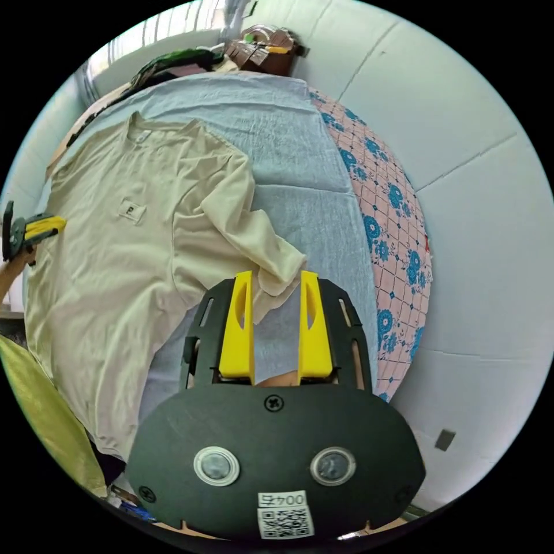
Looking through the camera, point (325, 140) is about 32 centimetres away.
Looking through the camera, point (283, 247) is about 26 centimetres away.
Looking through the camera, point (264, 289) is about 24 centimetres away.
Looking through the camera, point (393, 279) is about 32 centimetres away.
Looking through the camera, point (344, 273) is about 29 centimetres away.
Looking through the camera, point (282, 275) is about 24 centimetres away.
